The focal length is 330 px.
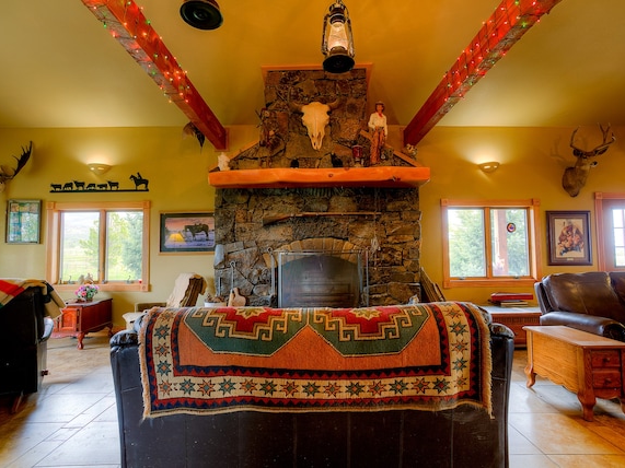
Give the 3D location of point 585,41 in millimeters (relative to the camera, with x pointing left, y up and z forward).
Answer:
(-2907, 2059, 3540)

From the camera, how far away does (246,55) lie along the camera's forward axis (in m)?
3.82

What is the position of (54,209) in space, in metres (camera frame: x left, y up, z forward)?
(3.72, 0.36, 4.84)

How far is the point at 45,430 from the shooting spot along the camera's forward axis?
218cm

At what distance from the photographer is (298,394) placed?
133 centimetres

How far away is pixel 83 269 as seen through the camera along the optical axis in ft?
16.1

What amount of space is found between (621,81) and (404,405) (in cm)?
513

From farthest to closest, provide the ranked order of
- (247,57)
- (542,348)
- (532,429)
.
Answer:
(247,57)
(542,348)
(532,429)

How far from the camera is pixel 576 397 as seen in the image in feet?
8.56

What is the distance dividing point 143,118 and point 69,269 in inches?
97.1

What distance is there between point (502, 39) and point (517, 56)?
60.9 inches

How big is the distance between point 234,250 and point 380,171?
1.95 m

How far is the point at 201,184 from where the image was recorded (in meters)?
4.86

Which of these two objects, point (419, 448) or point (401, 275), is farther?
point (401, 275)

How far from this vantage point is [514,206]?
486cm

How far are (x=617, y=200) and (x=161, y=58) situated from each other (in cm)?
621

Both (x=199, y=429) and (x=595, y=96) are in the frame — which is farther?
(x=595, y=96)

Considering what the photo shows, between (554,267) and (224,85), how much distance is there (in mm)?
5226

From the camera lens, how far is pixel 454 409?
136 cm

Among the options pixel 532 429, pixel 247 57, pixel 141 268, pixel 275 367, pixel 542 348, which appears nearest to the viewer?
pixel 275 367

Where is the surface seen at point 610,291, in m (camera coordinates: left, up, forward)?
(-2.71, -0.52, 3.02)

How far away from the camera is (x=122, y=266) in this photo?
4.89m

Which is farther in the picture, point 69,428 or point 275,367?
point 69,428
